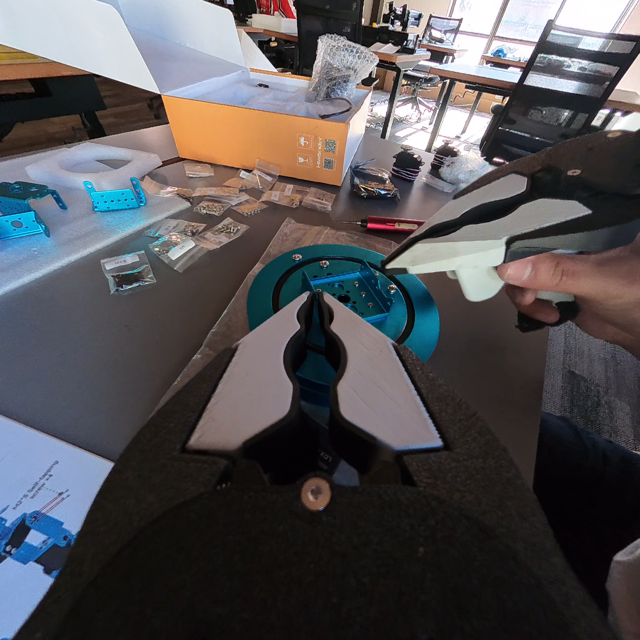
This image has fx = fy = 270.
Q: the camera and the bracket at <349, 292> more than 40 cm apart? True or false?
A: False.
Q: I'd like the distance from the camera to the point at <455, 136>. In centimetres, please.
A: 340.8
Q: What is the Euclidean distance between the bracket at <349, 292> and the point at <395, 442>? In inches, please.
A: 4.7
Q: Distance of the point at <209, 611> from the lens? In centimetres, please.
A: 3.9
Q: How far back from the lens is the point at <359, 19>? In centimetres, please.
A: 161.4
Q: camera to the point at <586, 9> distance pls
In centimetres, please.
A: 364.5
